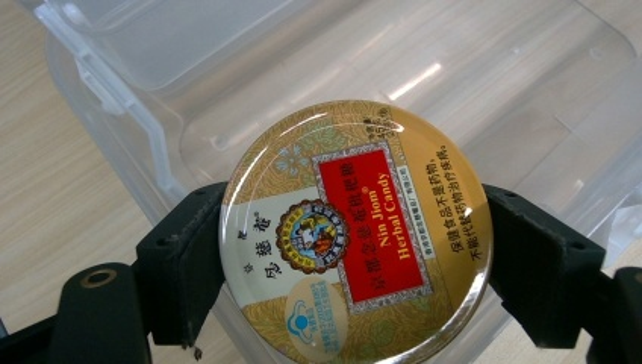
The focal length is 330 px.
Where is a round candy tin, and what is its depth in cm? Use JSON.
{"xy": [358, 229], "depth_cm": 8.0}
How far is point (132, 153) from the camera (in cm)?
22.1
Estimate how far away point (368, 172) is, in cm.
8.2
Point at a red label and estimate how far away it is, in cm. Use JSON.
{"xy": [380, 260], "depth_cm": 7.9}
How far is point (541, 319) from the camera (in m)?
0.07
